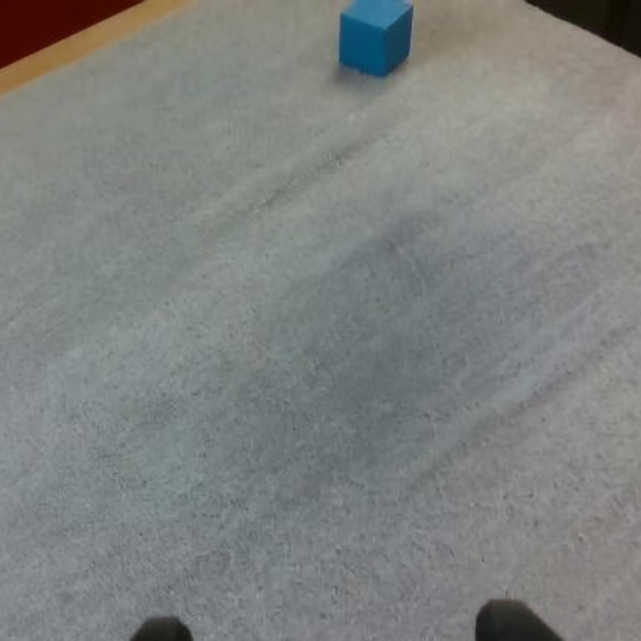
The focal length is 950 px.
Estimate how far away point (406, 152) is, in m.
0.657
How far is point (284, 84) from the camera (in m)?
0.710
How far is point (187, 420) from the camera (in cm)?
52.0
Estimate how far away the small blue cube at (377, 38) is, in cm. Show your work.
Real size ≈ 5.3 cm
Edge pixels: (339, 38), (410, 38)
Apparent size = 410 − 339 = 71 px
Depth = focal length × real size / apparent size = 950 × 5.3 / 71 = 70.9 cm
